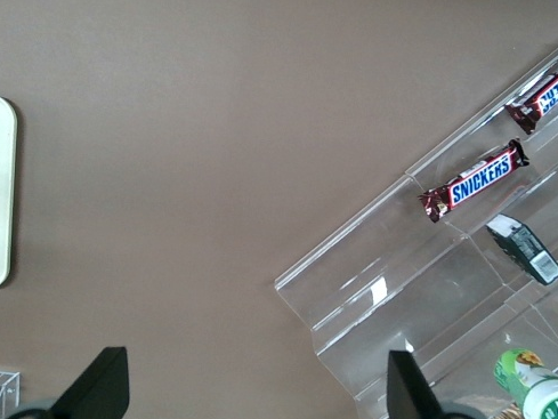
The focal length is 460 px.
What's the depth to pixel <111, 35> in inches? The depth is 23.0in.
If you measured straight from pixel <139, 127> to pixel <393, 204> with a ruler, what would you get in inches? About 13.8in.
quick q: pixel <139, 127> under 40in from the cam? Yes.
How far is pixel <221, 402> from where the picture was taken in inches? It's 25.9in away.
